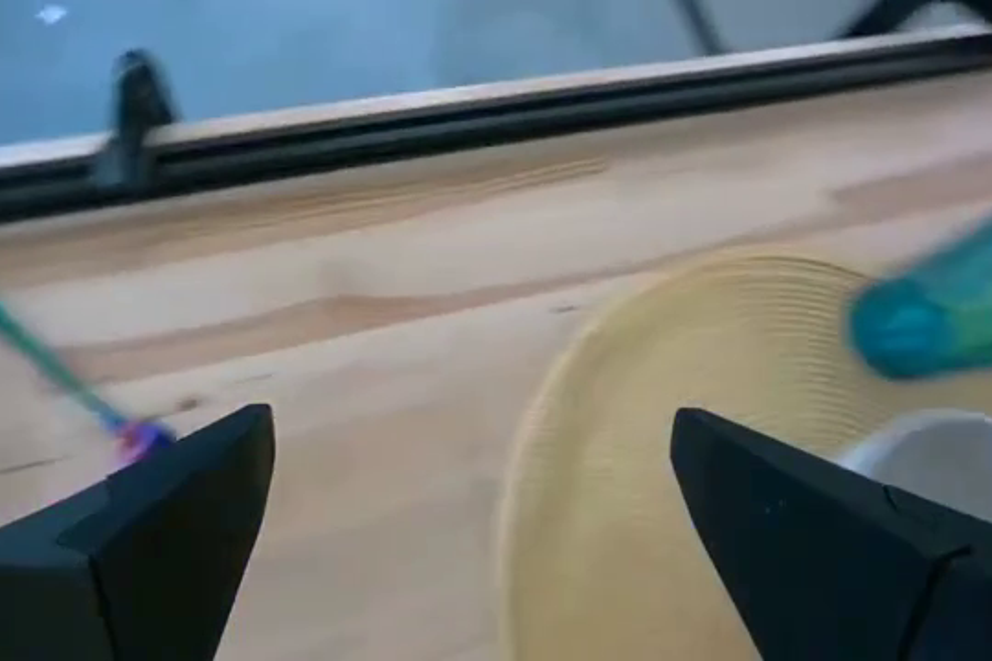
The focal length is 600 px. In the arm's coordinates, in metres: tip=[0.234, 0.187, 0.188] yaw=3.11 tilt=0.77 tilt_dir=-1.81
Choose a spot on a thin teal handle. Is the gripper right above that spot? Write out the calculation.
Thin teal handle: pixel (13, 331)
Spot straight below the gripper: (374, 533)
Offset right in the image ~ -0.178 m
Offset up in the image ~ 0.090 m
Image right, in the arm's axes = (cos(yaw), sin(yaw)) = (cos(3.11), sin(3.11)) = (-1.000, 0.032)
Image up, in the arm's axes = (-sin(yaw), cos(yaw)) = (-0.032, -1.000)
Move = offset right * image right + offset up * image up = -0.178 * (-1.000, 0.032) + 0.090 * (-0.032, -1.000) = (0.175, -0.096) m
Goal = tip + move = (0.234, 0.187) + (0.175, -0.096) = (0.409, 0.091) m
Distance to move = sqrt(0.175**2 + (-0.096)**2) = 0.200 m
Lined up (within 0.02 m)? 0.200 >= 0.02, so no
